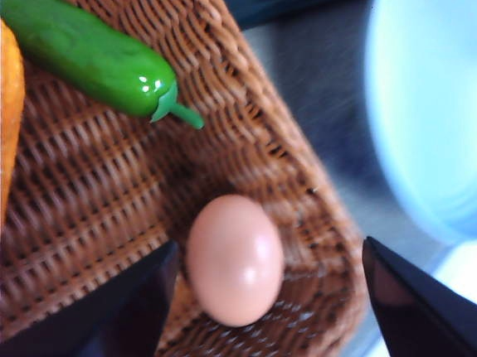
What does the egg measure across in cm? Reply in plain English.
Edge to edge, the egg spans 4.5 cm.

Please estimate how far the woven brown basket @ (250, 117) lies from the egg @ (234, 259). [cm] Reply in plain English.
The distance from the woven brown basket to the egg is 6.5 cm.

Tell me how far into the scene the green pepper sits, measured from the camera. [cm] Reply in plain English.
Seen from the camera, the green pepper lies at a depth of 15.6 cm.

